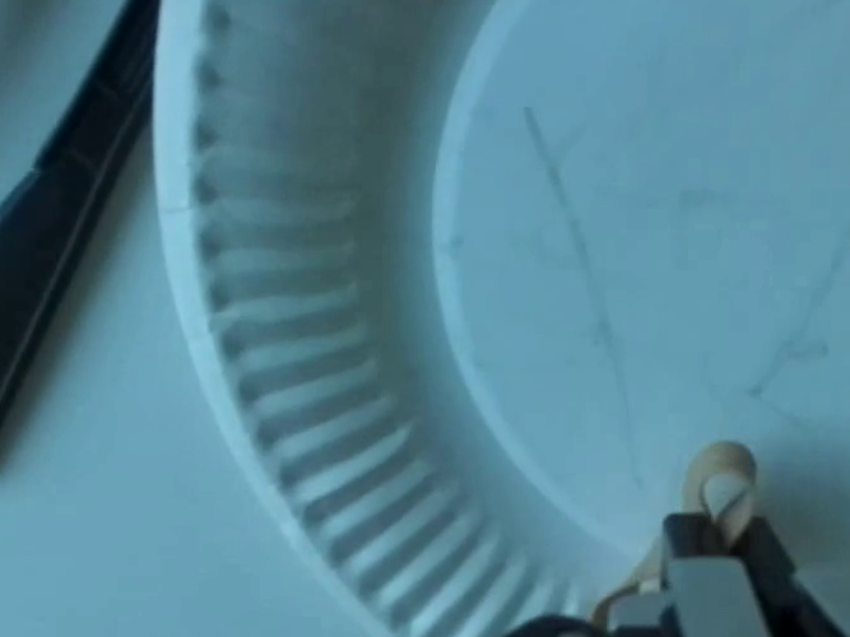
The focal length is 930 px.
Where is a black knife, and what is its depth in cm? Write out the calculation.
Pixel: (32, 241)
Edge pixels: (2, 204), (86, 244)
Size in pixels = sqrt((86 - 2)^2 + (244 - 204)^2) = 93 px
Real size ≈ 1.7 cm
Depth = focal length * real size / size in pixels = 930 * 1.7 / 93 = 17.0 cm
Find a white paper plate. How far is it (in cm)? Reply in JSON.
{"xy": [593, 224], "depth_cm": 17.1}
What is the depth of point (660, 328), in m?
0.178
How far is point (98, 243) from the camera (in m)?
0.186
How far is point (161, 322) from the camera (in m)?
0.191
